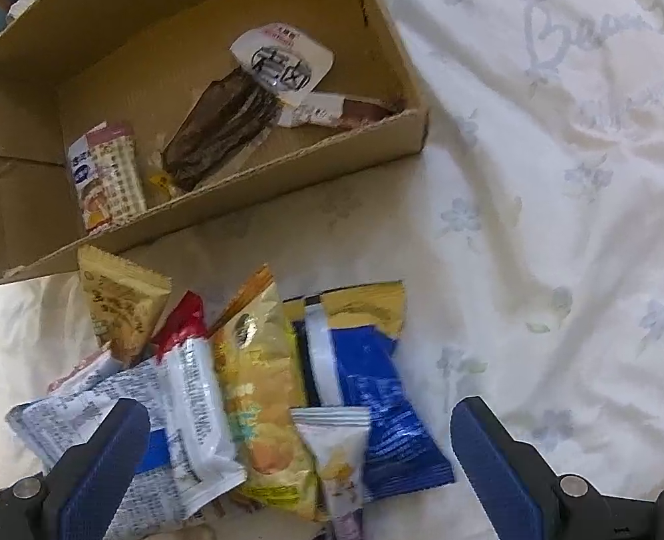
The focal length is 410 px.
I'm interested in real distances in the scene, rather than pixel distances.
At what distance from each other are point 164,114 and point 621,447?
35.4 cm

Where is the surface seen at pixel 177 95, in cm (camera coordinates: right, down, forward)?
(-11.2, -13.1, 26.9)

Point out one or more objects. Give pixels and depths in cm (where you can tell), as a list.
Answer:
- white floral sheet [615,195]: 17.0 cm
- cardboard box [216,205]
- yellow chip bag [259,399]: 16.5 cm
- white bag [154,433]
- blue bag [368,392]: 16.6 cm

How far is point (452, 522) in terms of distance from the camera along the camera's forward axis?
161mm

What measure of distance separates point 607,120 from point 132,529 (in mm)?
342

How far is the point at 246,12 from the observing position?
25.5 centimetres

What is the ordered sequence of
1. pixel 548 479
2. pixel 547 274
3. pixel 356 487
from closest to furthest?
pixel 548 479
pixel 356 487
pixel 547 274

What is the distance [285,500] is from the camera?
0.495 feet

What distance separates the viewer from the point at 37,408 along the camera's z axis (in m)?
0.164

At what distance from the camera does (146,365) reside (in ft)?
0.650

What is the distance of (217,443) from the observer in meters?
0.157

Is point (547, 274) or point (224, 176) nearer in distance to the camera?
point (547, 274)

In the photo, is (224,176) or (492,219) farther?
(224,176)

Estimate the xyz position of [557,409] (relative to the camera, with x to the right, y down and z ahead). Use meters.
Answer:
(0.108, 0.064, 0.165)

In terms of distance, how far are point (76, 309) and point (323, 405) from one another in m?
0.232

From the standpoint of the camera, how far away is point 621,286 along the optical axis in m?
0.167

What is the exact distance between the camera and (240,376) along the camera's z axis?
0.564 feet

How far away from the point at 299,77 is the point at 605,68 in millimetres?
202
